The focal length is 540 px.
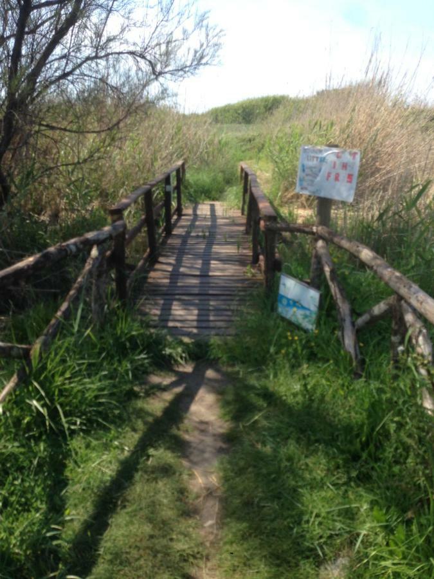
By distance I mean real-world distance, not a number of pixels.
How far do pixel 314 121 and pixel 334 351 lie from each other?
652 cm

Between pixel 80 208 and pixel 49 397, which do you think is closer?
pixel 49 397

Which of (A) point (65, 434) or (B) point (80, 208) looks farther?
(B) point (80, 208)

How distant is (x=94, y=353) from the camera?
3393 millimetres

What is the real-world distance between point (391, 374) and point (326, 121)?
21.6 feet

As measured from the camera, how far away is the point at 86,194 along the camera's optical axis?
5945mm

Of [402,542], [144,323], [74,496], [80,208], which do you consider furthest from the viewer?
[80,208]

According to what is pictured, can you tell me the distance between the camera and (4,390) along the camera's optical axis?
271cm

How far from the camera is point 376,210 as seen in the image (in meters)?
5.95

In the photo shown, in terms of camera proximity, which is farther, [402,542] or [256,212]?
[256,212]

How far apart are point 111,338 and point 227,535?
5.35 feet

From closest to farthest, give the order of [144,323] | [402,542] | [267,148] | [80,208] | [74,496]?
1. [402,542]
2. [74,496]
3. [144,323]
4. [80,208]
5. [267,148]

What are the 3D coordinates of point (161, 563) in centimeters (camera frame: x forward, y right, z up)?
(221, -23, -111)

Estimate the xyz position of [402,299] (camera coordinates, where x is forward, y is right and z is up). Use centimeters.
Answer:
(272, 93, -5)

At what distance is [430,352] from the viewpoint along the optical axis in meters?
2.35

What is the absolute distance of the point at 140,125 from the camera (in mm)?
8945

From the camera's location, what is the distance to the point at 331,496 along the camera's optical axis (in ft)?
7.95

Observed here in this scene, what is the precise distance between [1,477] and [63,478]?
28 centimetres

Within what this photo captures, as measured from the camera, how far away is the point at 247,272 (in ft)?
19.0

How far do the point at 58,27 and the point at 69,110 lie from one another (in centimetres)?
77

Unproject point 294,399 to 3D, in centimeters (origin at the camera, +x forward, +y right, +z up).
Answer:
(321, 46, -65)

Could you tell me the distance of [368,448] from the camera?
258 cm

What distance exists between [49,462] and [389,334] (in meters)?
2.31
